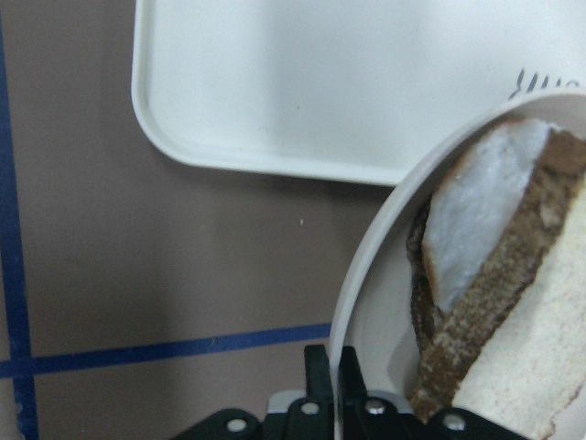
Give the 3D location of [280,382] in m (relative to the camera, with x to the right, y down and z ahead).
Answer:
(-0.010, 0.105, 0.276)

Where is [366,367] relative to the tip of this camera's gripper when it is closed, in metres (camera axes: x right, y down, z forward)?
(0.019, 0.008, 0.030)

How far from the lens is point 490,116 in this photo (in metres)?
0.19

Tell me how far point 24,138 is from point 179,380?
0.519 feet

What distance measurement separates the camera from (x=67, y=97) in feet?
0.70

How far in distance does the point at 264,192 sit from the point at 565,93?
0.16 metres

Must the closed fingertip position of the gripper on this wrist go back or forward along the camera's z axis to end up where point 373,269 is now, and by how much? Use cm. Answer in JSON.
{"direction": "forward", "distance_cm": 3.0}

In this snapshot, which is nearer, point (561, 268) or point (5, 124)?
point (561, 268)

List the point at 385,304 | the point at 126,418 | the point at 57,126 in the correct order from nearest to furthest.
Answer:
the point at 385,304
the point at 57,126
the point at 126,418

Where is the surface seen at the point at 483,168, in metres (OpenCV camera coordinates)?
(0.076, -0.022, 0.172)

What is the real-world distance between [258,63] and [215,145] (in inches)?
2.02

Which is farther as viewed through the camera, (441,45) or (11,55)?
(441,45)

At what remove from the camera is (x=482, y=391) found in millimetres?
169

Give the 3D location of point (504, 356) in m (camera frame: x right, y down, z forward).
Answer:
(0.082, 0.052, 0.165)

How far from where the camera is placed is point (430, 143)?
10.89 inches

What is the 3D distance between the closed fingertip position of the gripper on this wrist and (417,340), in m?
0.05

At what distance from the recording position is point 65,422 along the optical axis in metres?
0.24

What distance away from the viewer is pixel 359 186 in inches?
10.60

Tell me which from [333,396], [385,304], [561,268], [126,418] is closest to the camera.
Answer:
[333,396]

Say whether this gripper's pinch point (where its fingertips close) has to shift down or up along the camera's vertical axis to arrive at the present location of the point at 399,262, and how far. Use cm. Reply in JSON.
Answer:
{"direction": "up", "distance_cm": 3.9}

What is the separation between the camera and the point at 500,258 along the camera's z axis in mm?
157

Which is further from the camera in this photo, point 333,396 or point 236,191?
point 236,191

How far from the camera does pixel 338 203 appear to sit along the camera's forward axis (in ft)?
0.88

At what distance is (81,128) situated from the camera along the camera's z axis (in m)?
0.22

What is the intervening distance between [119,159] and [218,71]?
0.07 metres

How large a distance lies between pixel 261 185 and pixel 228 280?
0.196 ft

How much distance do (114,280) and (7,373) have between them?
0.239ft
